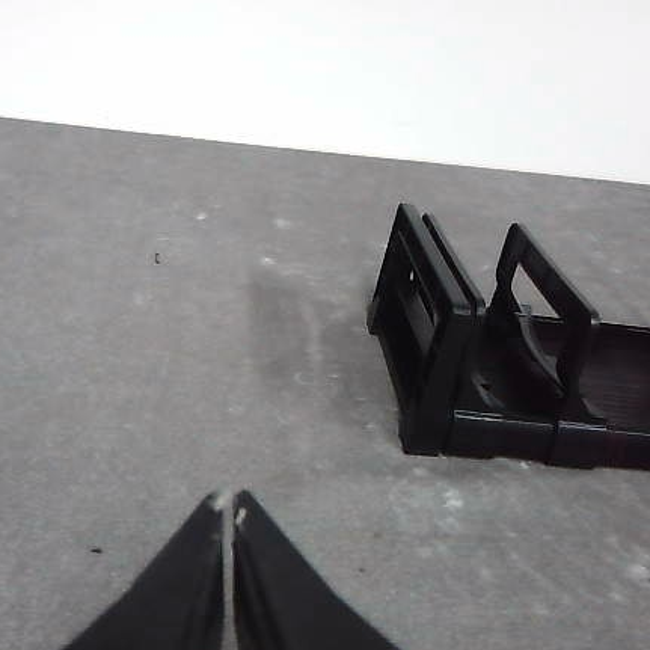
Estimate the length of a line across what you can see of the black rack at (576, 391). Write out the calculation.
Physical span ≈ 10.1 cm
Edge pixels: (528, 458), (545, 254)
Apparent span = √((545 - 528)² + (458 - 254)²) = 205 px
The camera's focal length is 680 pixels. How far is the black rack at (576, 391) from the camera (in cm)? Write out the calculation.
Depth = focal length × physical span / apparent span = 680 × 10.1 / 205 = 33.5 cm
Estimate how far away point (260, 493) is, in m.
0.288
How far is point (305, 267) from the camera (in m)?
0.478
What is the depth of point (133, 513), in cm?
27.1
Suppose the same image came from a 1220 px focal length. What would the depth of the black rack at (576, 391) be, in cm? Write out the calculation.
Depth = focal length × physical span / apparent span = 1220 × 10.1 / 205 = 60.1 cm
